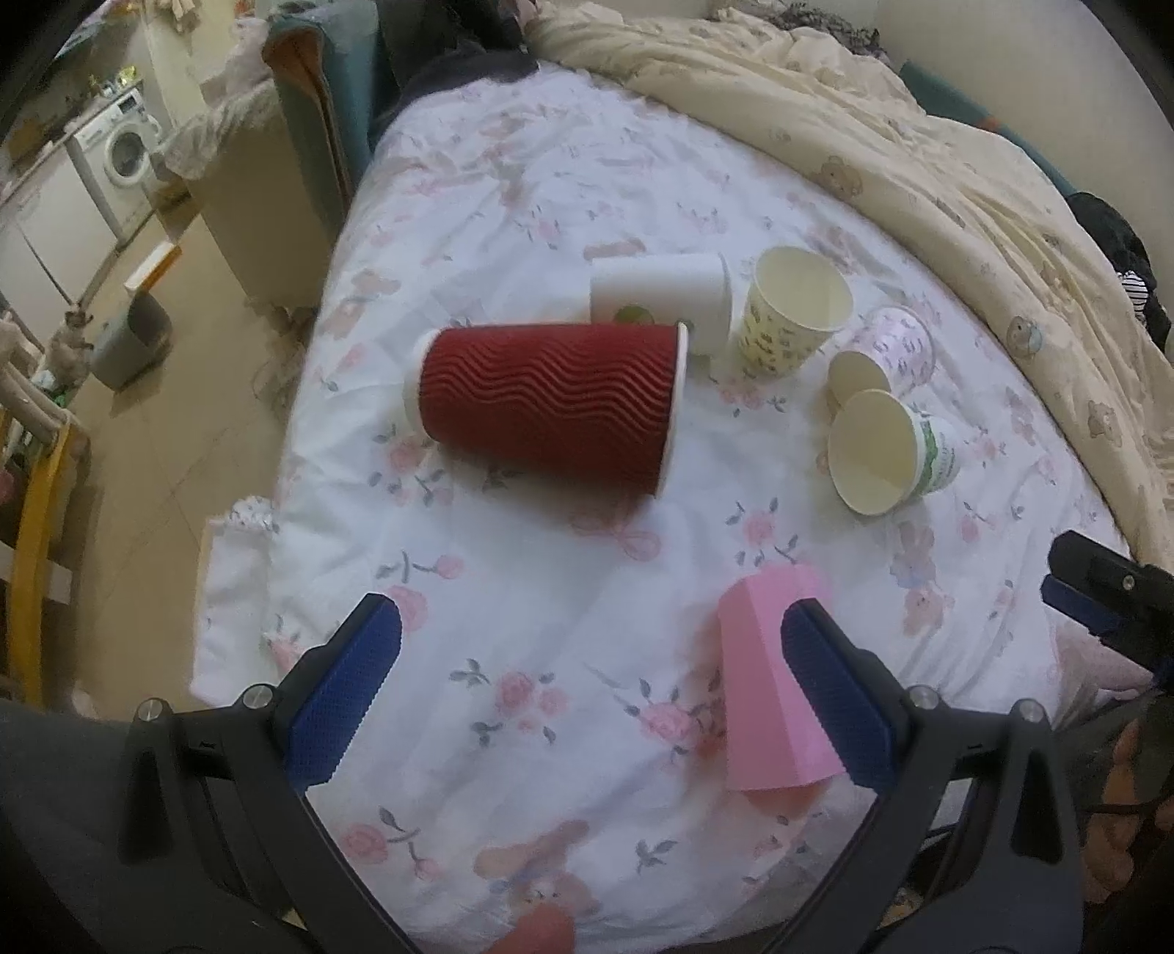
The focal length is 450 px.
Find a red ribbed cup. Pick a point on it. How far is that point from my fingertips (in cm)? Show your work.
Where the fingertips would meet: at (588, 589), depth ≈ 13.1 cm
Red ribbed cup: at (580, 402), depth ≈ 18.3 cm
Forward = object depth - fingertip depth = 18.3 - 13.1 = 5.2 cm
Right of the fingertips ≈ -0.3 cm
Down from the fingertips ≈ -6.3 cm
Total distance = √(forward² + right² + down²) = √(5.2² + (-0.3)² + (-6.3)²) = 8.2 cm
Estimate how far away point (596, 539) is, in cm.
22.4
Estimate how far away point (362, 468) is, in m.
0.212
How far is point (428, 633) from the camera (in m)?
0.184
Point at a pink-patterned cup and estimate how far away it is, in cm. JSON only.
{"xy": [890, 352], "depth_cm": 23.9}
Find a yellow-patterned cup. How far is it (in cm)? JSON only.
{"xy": [800, 299], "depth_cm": 23.9}
